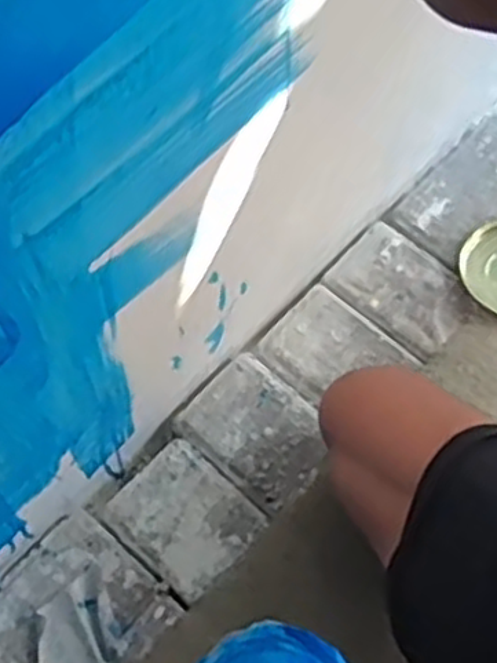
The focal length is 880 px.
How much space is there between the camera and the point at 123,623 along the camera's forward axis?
0.746m

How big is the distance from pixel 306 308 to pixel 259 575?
0.272 metres

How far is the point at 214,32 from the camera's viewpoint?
0.493 metres

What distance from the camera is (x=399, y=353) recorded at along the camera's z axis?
885 millimetres

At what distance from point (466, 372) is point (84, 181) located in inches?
19.96

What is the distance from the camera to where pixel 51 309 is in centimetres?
54.5

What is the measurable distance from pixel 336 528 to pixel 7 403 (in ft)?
1.119

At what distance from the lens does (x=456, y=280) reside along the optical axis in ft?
2.994

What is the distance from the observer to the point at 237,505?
0.805 metres

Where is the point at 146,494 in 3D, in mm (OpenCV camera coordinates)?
(-94, 147, 800)

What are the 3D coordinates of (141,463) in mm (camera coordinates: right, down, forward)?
(-106, 128, 854)

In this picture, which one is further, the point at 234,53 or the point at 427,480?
the point at 427,480

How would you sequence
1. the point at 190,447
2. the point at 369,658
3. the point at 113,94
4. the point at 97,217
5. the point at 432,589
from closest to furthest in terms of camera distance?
1. the point at 113,94
2. the point at 97,217
3. the point at 432,589
4. the point at 369,658
5. the point at 190,447

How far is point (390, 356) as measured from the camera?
884 mm

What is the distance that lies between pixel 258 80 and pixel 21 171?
0.646 ft

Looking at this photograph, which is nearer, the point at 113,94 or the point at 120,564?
the point at 113,94

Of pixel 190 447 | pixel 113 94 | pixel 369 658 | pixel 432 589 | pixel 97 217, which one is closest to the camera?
pixel 113 94

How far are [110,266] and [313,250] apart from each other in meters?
0.374

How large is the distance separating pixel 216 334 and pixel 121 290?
205mm

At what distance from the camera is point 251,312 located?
871mm

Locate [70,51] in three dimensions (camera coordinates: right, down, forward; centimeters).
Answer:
(-8.6, -13.5, 41.4)

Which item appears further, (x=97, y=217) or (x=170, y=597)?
(x=170, y=597)

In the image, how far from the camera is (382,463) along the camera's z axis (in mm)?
668
